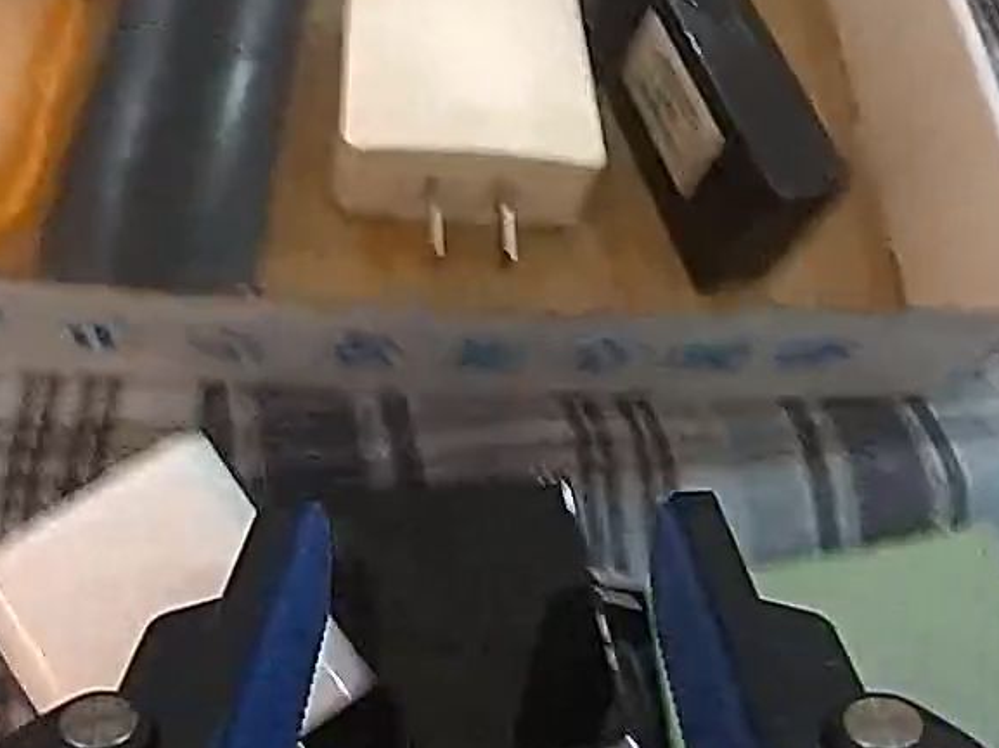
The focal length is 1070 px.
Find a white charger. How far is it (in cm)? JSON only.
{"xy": [466, 113], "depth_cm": 18.2}
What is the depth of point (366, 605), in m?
0.137
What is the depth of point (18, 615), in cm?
12.2
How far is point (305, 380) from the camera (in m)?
0.165
